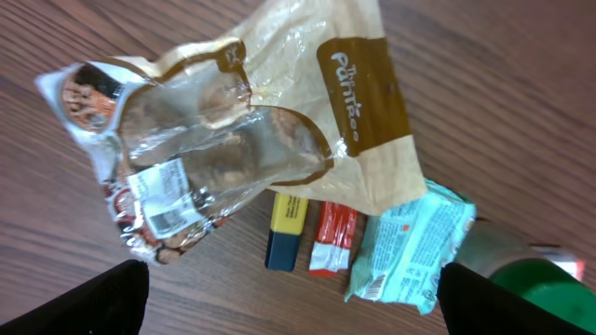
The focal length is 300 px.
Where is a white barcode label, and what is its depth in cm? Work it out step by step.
Location: (160, 189)
Edge pixels: (152, 166), (178, 231)
Size in pixels = √((178 − 152)² + (231 − 166)²) = 70 px
Physical size ≈ 4.6 cm
Depth = focal length × physical size ÷ size in pixels = 300 × 4.6 ÷ 70 = 19.7 cm
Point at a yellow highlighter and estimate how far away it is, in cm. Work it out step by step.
Location: (291, 206)
Edge pixels: (270, 230), (300, 236)
Size in pixels = √((300 − 270)² + (236 − 230)²) = 31 px
Physical size ≈ 2.4 cm
Depth = focal length × physical size ÷ size in pixels = 300 × 2.4 ÷ 31 = 23.2 cm
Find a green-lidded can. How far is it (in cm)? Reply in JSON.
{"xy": [495, 254], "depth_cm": 20.6}
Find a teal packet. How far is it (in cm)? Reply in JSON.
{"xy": [414, 236], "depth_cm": 22.5}
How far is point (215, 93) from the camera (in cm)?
18.9
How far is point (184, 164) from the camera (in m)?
0.193
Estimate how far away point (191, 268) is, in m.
0.252
